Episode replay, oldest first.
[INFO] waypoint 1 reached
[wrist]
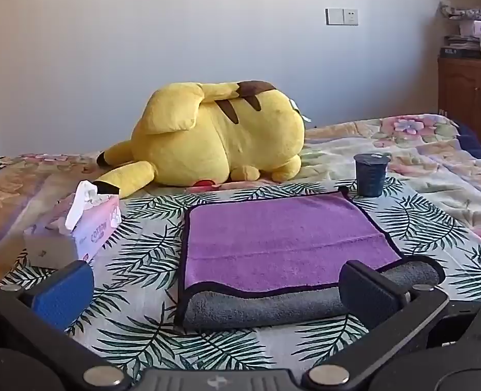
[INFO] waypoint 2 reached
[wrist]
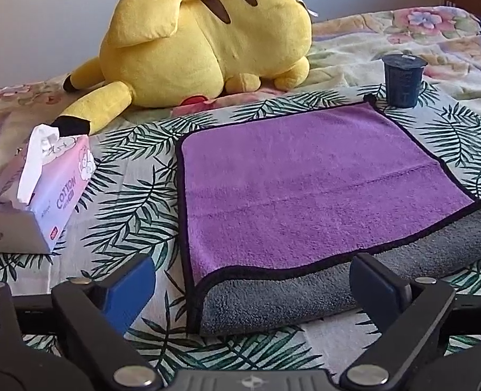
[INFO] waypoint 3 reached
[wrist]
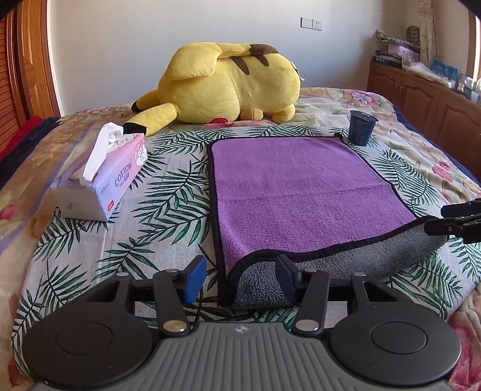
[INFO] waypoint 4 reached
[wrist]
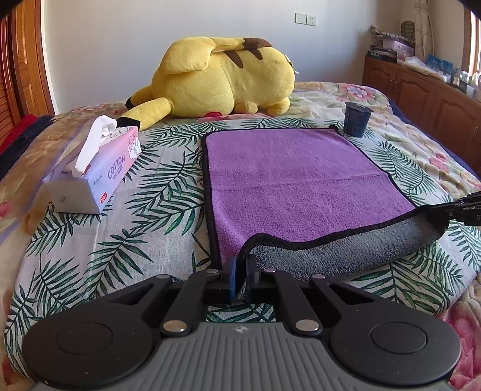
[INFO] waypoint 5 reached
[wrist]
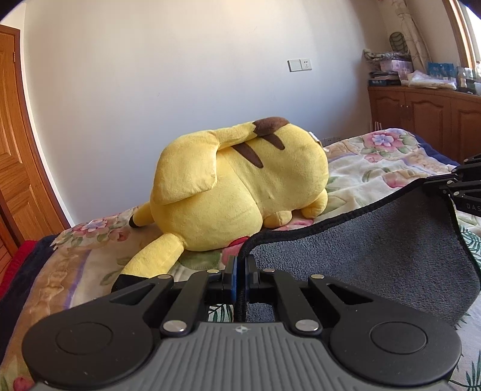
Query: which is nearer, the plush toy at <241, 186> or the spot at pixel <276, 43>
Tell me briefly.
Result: Should be the plush toy at <241, 186>.
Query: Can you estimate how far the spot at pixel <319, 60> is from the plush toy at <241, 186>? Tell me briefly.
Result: Estimated: 54.8 inches.
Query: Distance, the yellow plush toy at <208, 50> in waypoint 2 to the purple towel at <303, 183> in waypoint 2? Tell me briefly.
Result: Roughly 13.7 inches in a straight line.
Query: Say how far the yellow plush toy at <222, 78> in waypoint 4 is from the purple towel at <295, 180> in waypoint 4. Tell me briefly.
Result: 14.3 inches
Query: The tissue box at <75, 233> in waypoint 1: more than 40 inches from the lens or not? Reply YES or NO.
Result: NO
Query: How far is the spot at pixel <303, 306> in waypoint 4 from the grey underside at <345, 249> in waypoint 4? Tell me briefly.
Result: approx 5.5 inches
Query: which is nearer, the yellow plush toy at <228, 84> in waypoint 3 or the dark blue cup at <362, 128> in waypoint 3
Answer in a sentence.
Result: The dark blue cup is in front.
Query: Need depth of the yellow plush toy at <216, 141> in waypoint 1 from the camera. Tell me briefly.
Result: Somewhere near 31.4 inches.
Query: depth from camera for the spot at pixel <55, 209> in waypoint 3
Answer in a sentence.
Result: I'd estimate 9.9 inches.
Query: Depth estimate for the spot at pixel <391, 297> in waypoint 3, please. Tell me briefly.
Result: Depth: 2.8 inches.
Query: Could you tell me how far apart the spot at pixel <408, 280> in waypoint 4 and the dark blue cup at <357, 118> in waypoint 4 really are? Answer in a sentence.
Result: I get 14.2 inches.
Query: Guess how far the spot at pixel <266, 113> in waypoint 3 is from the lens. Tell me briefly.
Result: Roughly 22.3 inches from the viewpoint.
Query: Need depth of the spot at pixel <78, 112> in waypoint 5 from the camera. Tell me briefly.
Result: Estimated at 41.9 inches.
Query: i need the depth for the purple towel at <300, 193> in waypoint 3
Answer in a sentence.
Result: It's roughly 11.3 inches from the lens.
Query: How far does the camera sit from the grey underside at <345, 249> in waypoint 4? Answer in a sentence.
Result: I'd estimate 7.4 inches.
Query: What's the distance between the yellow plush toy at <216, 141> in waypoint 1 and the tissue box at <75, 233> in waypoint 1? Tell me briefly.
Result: 16.3 inches
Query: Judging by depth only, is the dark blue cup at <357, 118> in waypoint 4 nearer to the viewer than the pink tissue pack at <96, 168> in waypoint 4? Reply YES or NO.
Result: NO
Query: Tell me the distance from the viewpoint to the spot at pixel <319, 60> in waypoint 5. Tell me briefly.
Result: 48.8 inches.
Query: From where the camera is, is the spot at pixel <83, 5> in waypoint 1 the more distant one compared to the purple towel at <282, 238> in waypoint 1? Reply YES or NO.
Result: YES
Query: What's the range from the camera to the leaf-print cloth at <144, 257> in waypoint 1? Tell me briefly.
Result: Looks like 19.8 inches.
